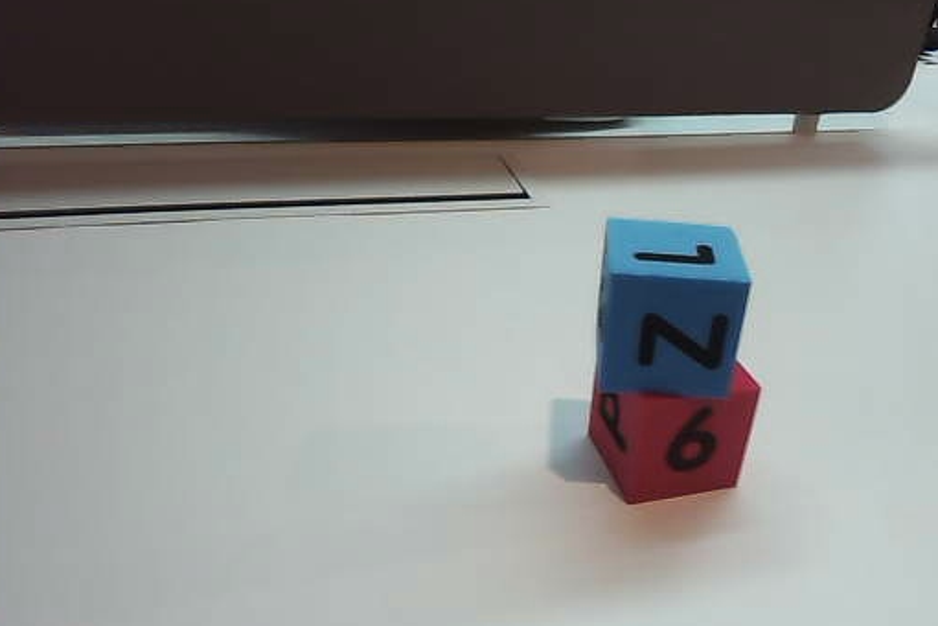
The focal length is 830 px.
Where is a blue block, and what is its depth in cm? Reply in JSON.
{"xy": [677, 280], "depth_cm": 29.1}
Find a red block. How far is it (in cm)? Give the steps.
Location: (664, 444)
Edge pixels: (597, 449), (751, 422)
Size in the image = √((751 - 597)² + (449 - 422)²) = 156 px
Real size ≈ 6.7 cm
Depth = focal length × real size / size in the image = 830 × 6.7 / 156 = 35.6 cm
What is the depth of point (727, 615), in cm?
29.4
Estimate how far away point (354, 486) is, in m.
0.336
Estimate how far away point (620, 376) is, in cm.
31.4
